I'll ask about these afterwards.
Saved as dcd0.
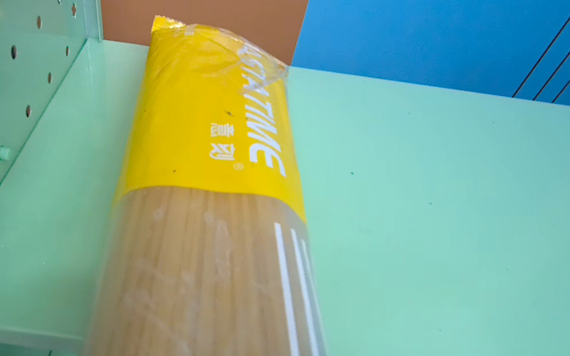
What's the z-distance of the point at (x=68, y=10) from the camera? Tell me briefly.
Depth: 0.204 m.
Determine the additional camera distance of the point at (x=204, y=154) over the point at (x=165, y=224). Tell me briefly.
Close to 0.025 m.
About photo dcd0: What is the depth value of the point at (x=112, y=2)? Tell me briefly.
0.309 m from the camera.
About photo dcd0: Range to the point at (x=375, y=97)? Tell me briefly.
About 0.271 m.
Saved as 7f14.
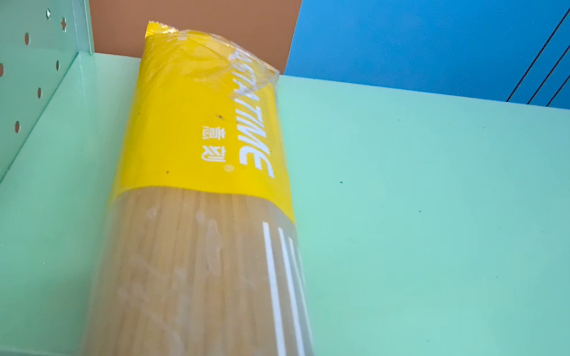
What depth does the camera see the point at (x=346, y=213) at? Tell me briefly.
It's about 0.195 m away.
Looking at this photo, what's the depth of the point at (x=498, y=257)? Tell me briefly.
Roughly 0.200 m from the viewpoint.
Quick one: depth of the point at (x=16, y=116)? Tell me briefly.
0.163 m from the camera.
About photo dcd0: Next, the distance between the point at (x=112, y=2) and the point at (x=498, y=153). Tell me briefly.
About 0.301 m apart.
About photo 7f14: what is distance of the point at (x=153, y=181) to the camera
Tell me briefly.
0.129 m or so.
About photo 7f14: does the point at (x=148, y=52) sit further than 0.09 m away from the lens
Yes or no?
Yes
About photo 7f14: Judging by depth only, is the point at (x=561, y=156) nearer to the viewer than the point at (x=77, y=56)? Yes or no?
No
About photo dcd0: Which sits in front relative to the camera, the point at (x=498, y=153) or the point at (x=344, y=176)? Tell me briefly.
Looks like the point at (x=344, y=176).
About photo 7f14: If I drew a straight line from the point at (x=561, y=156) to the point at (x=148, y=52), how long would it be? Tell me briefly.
Looks like 0.251 m.
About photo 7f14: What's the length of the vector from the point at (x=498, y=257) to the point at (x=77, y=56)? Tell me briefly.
Best guess: 0.260 m.
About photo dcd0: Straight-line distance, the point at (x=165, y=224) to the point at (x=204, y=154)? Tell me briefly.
Roughly 0.033 m in a straight line.
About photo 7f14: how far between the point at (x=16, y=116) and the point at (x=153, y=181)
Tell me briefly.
Roughly 0.095 m in a straight line.
